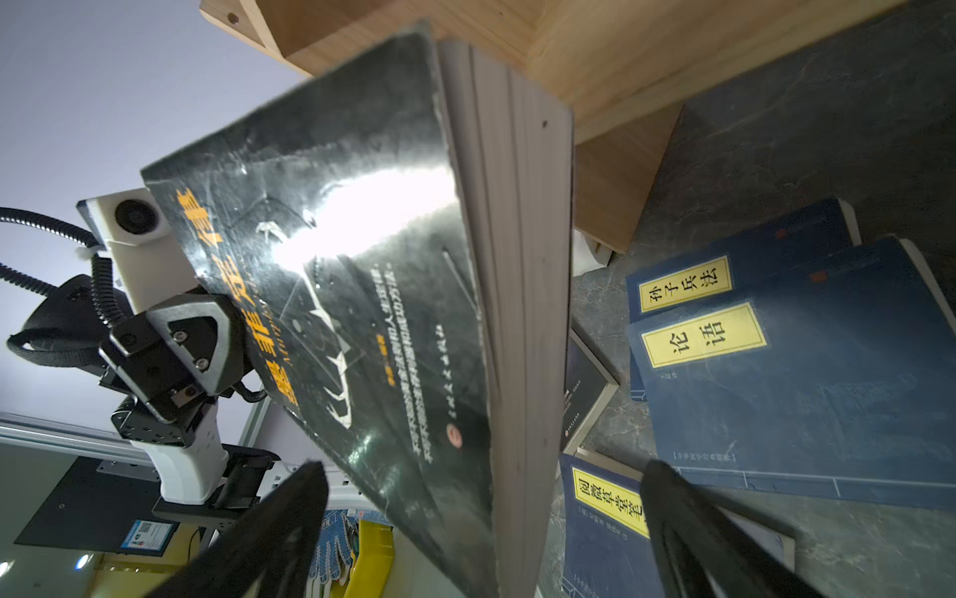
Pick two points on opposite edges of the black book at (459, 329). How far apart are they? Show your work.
Real size ≈ 13.1 cm
Endpoints: (319, 78), (551, 495)
Size in pixels = √((551 − 319)² + (495 − 78)²) = 477 px
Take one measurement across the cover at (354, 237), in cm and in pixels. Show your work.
Real size ≈ 11.7 cm
Endpoints: (281, 97), (491, 495)
Size in pixels = √((491 − 281)² + (495 − 97)²) = 450 px
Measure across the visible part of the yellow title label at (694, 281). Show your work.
Real size ≈ 8.6 cm
Endpoints: (640, 295), (729, 272)
Size in pixels = √((729 − 640)² + (295 − 272)²) = 92 px
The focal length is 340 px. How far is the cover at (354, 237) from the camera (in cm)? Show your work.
Depth = focal length × real size ÷ size in pixels = 340 × 11.7 ÷ 450 = 8.8 cm
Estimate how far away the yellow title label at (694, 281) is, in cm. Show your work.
Depth = focal length × real size ÷ size in pixels = 340 × 8.6 ÷ 92 = 31.8 cm
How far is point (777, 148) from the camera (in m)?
0.31
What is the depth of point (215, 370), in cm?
21.4
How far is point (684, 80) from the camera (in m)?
0.14
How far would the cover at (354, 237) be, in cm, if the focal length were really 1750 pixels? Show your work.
Depth = focal length × real size ÷ size in pixels = 1750 × 11.7 ÷ 450 = 45.5 cm
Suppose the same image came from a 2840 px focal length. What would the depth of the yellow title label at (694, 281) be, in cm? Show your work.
Depth = focal length × real size ÷ size in pixels = 2840 × 8.6 ÷ 92 = 265.5 cm
